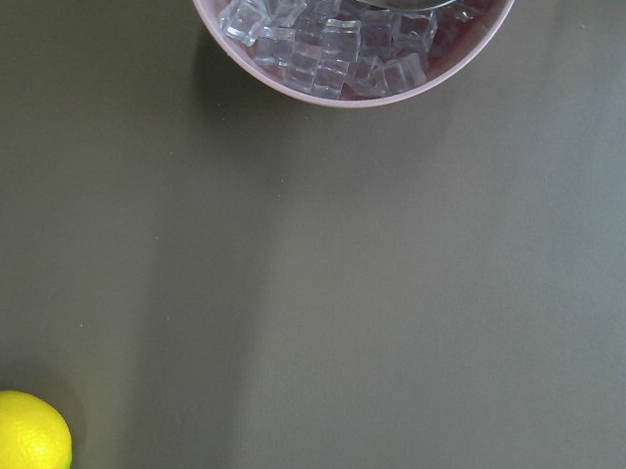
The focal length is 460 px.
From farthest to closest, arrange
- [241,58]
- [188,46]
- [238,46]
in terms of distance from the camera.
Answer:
[188,46] > [238,46] > [241,58]

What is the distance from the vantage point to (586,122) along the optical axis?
14.12 inches

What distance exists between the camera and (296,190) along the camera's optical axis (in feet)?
1.202

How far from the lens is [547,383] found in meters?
0.371

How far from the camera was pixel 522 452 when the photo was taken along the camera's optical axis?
0.374 m

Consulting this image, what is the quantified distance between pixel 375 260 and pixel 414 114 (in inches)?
4.70

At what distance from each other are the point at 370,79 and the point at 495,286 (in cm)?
19.1

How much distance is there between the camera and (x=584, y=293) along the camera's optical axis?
14.41 inches

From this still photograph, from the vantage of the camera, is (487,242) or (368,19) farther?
(487,242)

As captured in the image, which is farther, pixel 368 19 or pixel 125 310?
pixel 125 310

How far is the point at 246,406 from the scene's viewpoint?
37.8cm

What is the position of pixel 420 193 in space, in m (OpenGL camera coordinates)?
(0.085, 0.032, -0.364)

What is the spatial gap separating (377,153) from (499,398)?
0.221 m

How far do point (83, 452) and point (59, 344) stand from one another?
93mm

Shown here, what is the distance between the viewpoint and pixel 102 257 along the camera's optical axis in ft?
1.222

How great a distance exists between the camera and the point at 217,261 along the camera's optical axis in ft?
1.217

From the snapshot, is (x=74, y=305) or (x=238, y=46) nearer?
(x=238, y=46)

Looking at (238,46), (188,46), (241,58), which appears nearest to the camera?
(241,58)

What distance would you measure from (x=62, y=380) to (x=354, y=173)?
0.293 metres

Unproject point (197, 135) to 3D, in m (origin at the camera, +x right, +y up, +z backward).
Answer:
(-0.091, 0.078, -0.365)

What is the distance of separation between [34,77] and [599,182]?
1.491 feet

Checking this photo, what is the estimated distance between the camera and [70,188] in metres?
0.369

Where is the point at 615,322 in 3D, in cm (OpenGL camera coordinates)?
(24.1, -7.0, -36.7)
